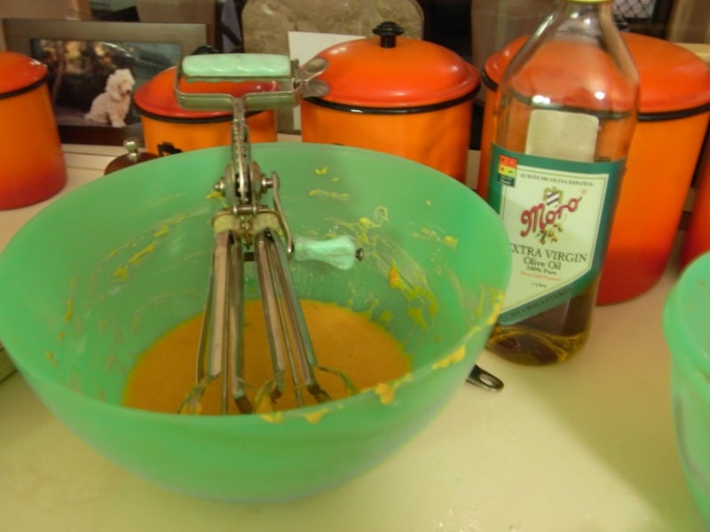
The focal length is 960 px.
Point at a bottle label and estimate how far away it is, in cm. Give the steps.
Position in the image: (552, 226)
Edge pixels: (538, 313), (559, 160)
Size in pixels = sqrt((559 - 538)^2 + (313 - 160)^2) = 154 px
True size: about 11.6 cm
Distance = focal length * true size / size in pixels = 960 * 11.6 / 154 = 72.3 cm
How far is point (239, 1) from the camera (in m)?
1.07
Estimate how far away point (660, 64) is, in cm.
74.8
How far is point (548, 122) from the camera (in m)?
0.72
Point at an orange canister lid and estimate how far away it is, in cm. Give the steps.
Position in the image: (396, 72)
Edge pixels: (325, 70), (479, 77)
Size in pixels = sqrt((479 - 325)^2 + (77 - 70)^2) = 154 px
True size: about 13.1 cm
Distance = focal length * true size / size in pixels = 960 * 13.1 / 154 = 81.7 cm
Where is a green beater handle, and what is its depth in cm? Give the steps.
Position in the image: (236, 66)
Edge pixels: (182, 67), (292, 66)
Size in pixels = sqrt((292 - 182)^2 + (67 - 66)^2) = 110 px
True size: about 8.7 cm
Distance = focal length * true size / size in pixels = 960 * 8.7 / 110 = 75.9 cm
